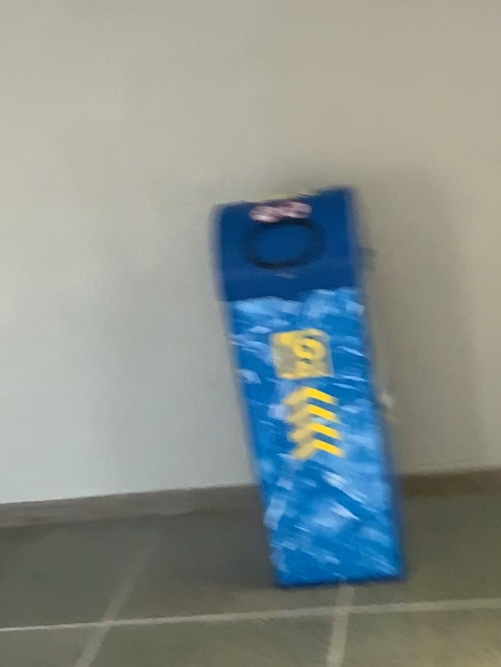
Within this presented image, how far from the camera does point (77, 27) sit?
314 centimetres

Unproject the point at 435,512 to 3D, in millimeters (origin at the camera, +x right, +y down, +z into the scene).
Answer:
(574, 555, 3202)

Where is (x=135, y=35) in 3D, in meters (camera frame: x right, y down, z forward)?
(-0.36, -0.92, 3.11)

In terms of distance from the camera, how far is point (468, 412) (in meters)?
3.27

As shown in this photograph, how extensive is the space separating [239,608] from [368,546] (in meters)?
0.40

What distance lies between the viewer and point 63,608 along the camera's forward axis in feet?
9.98

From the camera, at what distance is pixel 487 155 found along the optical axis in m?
3.01

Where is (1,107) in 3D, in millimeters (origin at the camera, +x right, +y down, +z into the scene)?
(-810, -734, 3264)

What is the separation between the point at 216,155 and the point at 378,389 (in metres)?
0.91

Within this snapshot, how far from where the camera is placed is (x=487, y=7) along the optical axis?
113 inches

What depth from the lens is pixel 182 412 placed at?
3463 mm

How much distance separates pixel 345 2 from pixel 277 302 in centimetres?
96

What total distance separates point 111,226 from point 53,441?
0.81 m

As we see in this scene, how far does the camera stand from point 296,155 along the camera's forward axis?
3127mm

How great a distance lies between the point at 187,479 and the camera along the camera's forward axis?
354cm

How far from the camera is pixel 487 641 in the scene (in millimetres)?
2526
